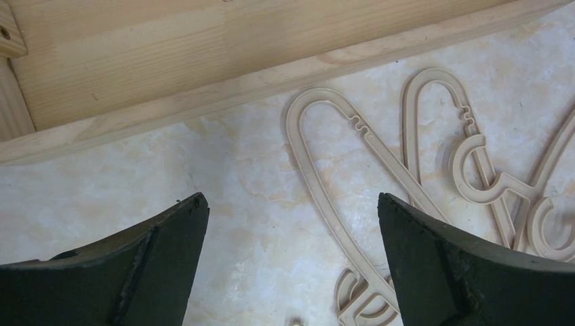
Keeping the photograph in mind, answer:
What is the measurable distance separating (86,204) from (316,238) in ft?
0.77

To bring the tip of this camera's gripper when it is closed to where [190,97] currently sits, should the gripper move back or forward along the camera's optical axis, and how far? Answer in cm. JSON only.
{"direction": "forward", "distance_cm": 9.7}

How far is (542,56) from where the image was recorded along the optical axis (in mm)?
354

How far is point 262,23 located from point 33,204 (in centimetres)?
28.5

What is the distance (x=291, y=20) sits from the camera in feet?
1.00

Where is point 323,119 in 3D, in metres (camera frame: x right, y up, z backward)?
(0.033, 0.047, -0.317)

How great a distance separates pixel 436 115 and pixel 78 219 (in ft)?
1.29

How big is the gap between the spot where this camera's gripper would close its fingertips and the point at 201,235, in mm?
47

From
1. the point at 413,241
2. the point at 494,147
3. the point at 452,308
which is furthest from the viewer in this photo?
the point at 494,147

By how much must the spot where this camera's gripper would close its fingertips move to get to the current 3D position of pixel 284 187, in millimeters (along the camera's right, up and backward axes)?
(-8, -6, -164)

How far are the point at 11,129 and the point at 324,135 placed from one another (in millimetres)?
280

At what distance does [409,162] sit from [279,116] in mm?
156

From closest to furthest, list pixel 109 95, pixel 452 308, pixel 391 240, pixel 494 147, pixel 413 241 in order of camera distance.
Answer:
pixel 452 308 → pixel 413 241 → pixel 391 240 → pixel 109 95 → pixel 494 147

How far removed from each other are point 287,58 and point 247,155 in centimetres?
10.9

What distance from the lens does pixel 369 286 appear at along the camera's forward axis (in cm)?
32.1

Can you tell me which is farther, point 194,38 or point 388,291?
point 388,291

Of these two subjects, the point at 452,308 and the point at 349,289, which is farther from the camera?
the point at 349,289

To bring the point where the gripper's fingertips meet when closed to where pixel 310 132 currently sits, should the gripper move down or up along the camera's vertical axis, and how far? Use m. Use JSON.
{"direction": "up", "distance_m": 0.053}

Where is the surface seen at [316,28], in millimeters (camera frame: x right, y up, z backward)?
(25, 141, -308)

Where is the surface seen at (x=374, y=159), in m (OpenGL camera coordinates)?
(0.092, 0.004, -0.327)

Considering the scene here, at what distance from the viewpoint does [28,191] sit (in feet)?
0.91

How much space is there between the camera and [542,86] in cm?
35.6

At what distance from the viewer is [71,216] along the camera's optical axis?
283 millimetres

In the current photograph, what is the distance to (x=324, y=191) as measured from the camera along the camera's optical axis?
316 mm

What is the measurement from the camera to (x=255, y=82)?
10.00 inches

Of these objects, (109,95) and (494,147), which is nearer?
(109,95)

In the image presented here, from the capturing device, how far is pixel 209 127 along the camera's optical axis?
0.30 meters
